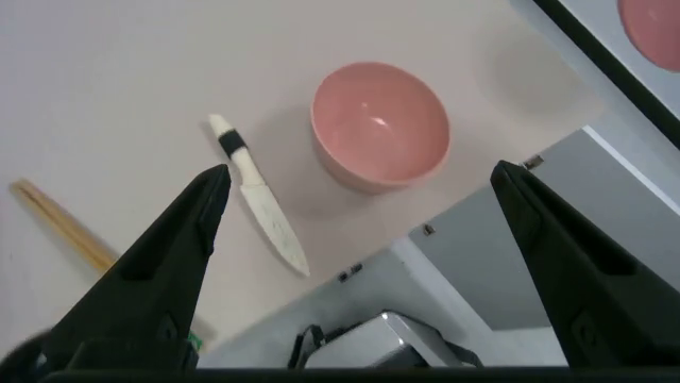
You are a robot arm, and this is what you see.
Compute the depth of the point at column 347, row 90 in camera coordinates. I need it in m. Digits only.
=> 0.406
Compute the depth of the point at column 573, row 250 in camera coordinates. I need it in m. Digits only.
=> 0.087
Compute the depth of the point at column 16, row 263 in camera coordinates. I need it in m. Digits only.
=> 0.307
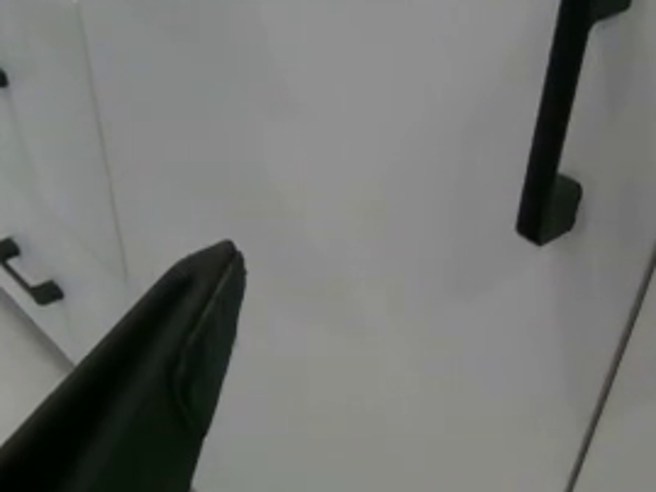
Compute the depth of the point at column 225, row 259 in camera coordinates. I need it in m. Digits only.
=> 0.122
Compute the depth of the point at column 384, row 407 in camera coordinates. I need it in m. Digits only.
=> 0.419
Compute the depth of the point at column 627, row 157 in camera coordinates. I need it in m. Digits only.
=> 0.242
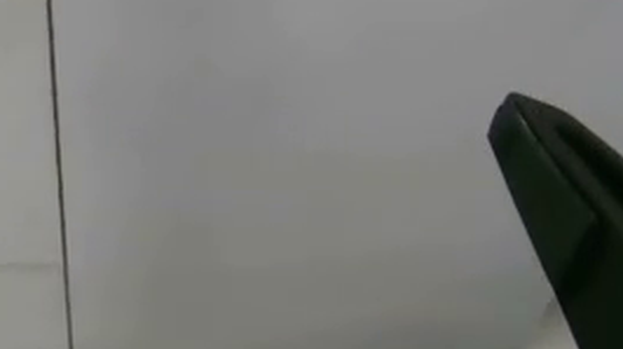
Compute the depth of the point at column 497, row 45 in camera coordinates. I need it in m. Digits only.
=> 0.477
Compute the depth of the point at column 284, row 249 in camera coordinates. I need it in m. Digits only.
=> 0.551
Compute the depth of the point at column 240, row 66 in camera coordinates. I need it in m. Digits only.
=> 0.437
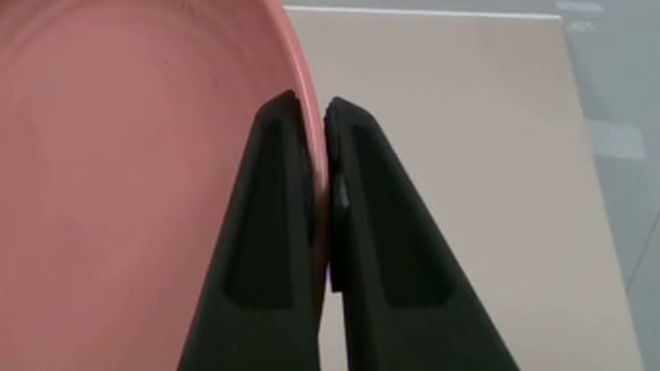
Compute the depth of the point at column 92, row 362 in camera coordinates. I need it in m. Digits only.
=> 0.155
Compute the depth of the point at column 490, row 35 in camera coordinates. I need it in m. Digits only.
=> 0.638
Compute the depth of the point at column 556, row 234 in camera coordinates. I need it in m. Digits only.
=> 0.452
